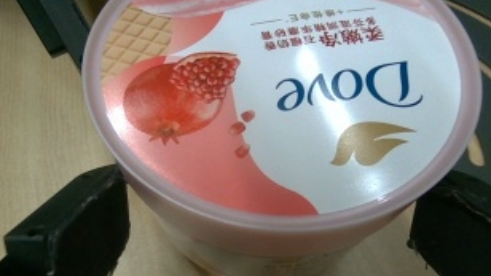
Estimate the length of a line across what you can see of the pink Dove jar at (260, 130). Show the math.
True size ≈ 7.3 cm
Opposite edges: (99, 130), (472, 130)
Size in the image = 472 - 99 = 373 px
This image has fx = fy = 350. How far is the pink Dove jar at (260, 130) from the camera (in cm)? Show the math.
Depth = focal length × true size / size in the image = 350 × 7.3 / 373 = 6.8 cm
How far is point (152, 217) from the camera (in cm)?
15.2
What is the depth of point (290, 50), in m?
0.07
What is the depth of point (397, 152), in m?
0.07
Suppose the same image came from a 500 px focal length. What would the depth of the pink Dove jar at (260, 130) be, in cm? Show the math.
Depth = focal length × true size / size in the image = 500 × 7.3 / 373 = 9.8 cm
